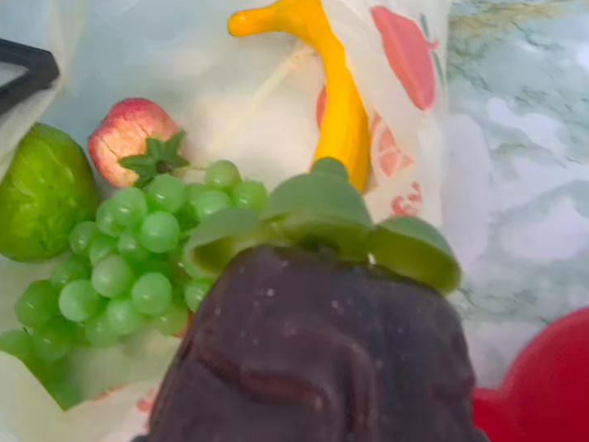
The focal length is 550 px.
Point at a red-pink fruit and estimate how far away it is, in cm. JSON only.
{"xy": [134, 120], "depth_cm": 31.1}
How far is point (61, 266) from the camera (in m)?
0.296
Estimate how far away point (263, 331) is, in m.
0.081
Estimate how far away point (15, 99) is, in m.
0.281
